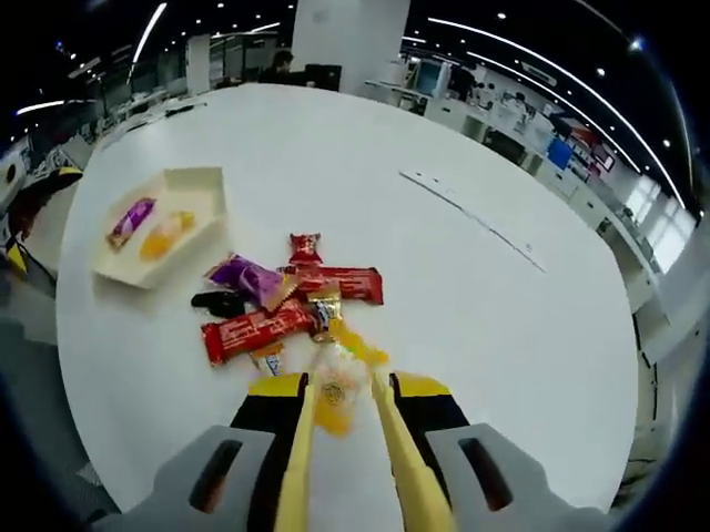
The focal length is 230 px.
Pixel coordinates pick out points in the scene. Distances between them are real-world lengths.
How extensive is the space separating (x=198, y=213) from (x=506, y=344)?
1.239 feet

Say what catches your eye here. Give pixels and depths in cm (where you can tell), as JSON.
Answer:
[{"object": "white table", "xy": [499, 333], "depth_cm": 19.9}, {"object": "clear-wrapped yellow sweet", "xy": [332, 394]}]

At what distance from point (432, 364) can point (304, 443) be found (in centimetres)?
14.4

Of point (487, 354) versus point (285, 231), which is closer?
point (487, 354)

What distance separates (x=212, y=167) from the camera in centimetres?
25.7

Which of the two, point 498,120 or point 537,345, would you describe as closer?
point 537,345

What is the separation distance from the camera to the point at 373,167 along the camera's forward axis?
370 millimetres

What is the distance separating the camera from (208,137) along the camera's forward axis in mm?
415

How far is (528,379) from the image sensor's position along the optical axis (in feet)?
0.549

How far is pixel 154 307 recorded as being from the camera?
16.2cm

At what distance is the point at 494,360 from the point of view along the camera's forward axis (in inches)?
7.08

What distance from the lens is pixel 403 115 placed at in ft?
2.371

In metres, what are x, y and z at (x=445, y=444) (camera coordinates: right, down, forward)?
(0.028, 0.051, 0.051)

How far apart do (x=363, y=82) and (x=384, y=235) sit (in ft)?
9.093

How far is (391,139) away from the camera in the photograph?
1.629 feet

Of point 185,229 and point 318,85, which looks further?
point 318,85

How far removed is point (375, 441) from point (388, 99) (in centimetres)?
312.7

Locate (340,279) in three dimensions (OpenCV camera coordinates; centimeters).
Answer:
(-0.9, 0.7, 19.9)
